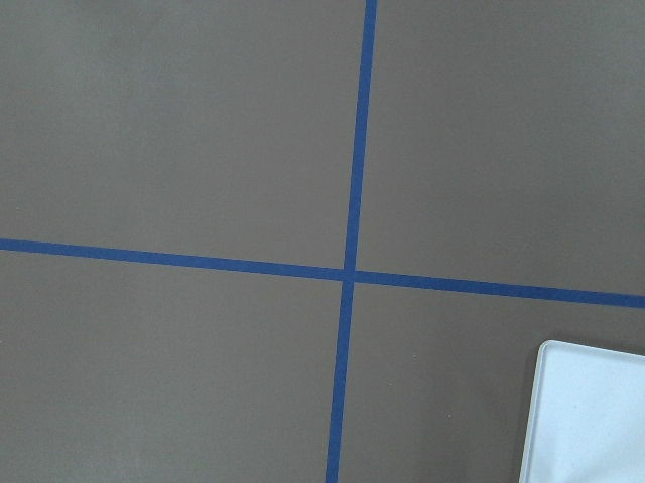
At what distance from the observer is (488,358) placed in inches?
14.96

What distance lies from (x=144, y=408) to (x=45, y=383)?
93 mm

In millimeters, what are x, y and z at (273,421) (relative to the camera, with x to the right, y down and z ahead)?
(-41, 148, 392)

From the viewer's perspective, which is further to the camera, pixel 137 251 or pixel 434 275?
pixel 137 251

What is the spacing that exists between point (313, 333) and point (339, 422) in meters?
0.075

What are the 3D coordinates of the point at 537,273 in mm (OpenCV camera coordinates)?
(174, 24, 381)

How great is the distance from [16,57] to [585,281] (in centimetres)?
54.2

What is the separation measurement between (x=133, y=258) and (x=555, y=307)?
1.176ft

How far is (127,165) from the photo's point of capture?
419 millimetres

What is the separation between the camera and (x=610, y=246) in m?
0.377

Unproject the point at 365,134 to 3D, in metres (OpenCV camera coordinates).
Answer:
(0.036, -0.094, 0.402)

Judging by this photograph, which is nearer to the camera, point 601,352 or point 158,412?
point 601,352

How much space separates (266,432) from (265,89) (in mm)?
295

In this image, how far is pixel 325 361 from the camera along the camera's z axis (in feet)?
1.286

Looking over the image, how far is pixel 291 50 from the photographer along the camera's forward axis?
41.3 cm

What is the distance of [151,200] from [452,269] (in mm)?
266

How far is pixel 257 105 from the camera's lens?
412 millimetres

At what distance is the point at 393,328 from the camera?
1.274 feet

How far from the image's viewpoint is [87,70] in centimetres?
42.9

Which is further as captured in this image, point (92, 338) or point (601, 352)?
point (92, 338)

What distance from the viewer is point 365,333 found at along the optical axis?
39.0 cm
